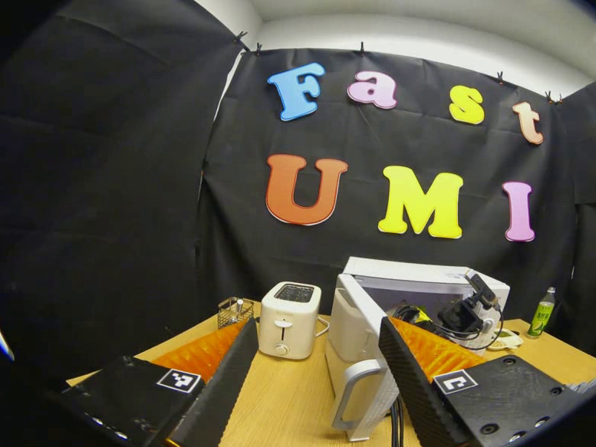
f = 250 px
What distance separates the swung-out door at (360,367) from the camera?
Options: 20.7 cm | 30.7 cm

20.7 cm

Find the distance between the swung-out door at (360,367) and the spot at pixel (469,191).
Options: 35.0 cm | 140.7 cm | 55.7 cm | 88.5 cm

88.5 cm

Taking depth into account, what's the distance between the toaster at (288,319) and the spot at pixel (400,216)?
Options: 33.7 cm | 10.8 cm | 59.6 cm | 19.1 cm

59.6 cm

